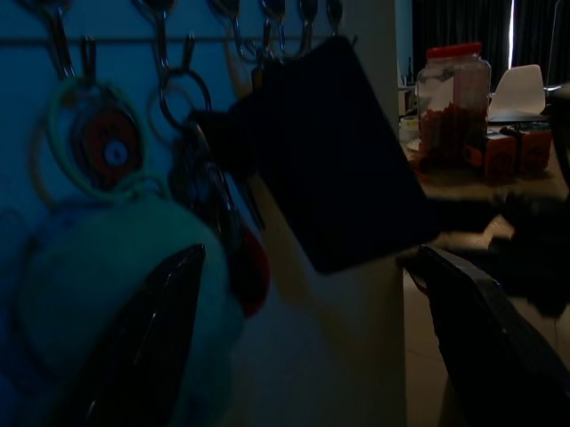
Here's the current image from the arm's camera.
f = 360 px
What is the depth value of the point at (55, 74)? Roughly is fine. Looks like 4 in.
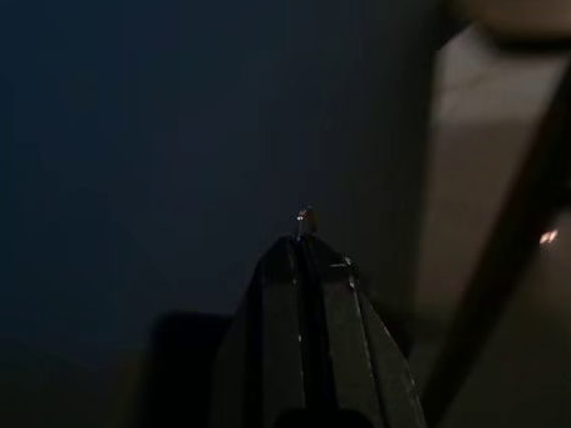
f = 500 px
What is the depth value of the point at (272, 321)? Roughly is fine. Looks like 3 in.
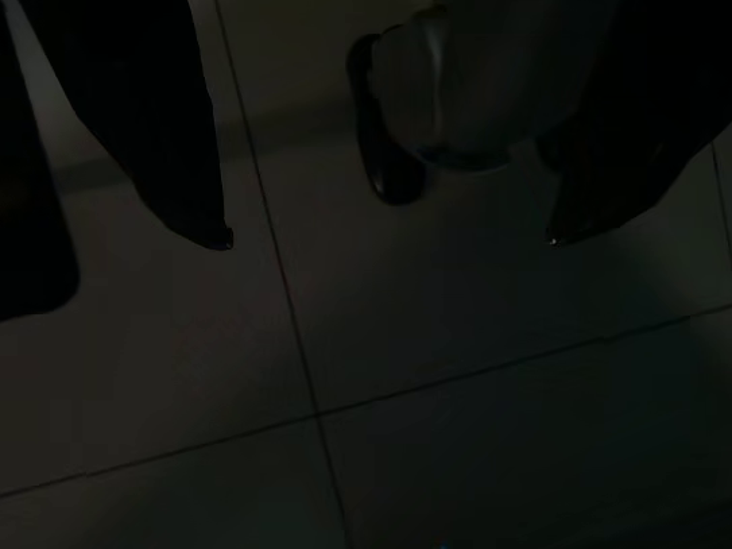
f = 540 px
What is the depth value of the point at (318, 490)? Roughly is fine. Looks like 27 in.
